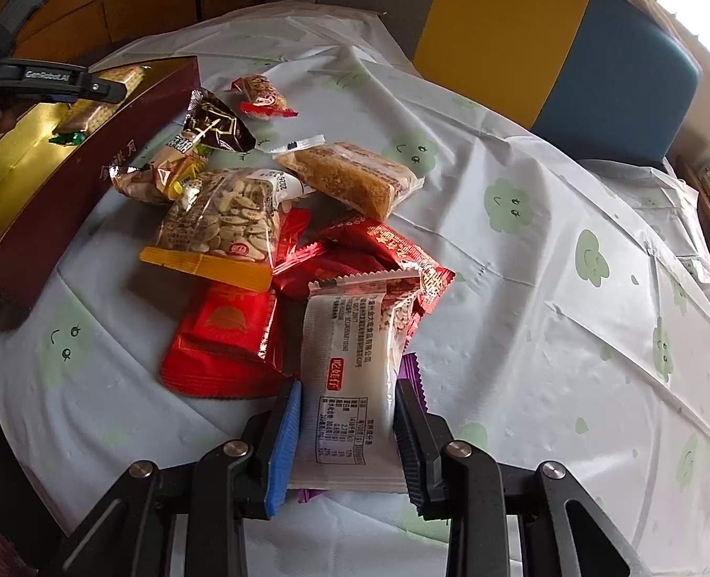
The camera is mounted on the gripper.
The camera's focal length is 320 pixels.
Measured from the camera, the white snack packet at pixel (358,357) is 4.4 inches away.
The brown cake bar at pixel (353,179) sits 6.8 inches from the camera.
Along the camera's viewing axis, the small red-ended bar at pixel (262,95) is 8.6 inches out.
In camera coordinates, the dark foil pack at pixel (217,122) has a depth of 7.1 inches.
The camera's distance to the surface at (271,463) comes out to 2.7 inches.
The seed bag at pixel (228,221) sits 5.8 inches from the camera.
